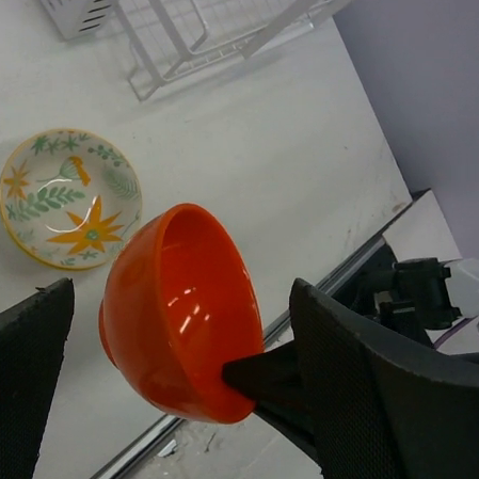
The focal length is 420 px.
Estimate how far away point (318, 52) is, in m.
0.687
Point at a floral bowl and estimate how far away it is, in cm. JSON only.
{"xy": [69, 197], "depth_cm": 39.3}
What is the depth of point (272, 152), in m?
0.585
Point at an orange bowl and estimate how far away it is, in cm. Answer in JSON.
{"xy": [182, 308], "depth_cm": 25.3}
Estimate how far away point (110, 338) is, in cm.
18.6
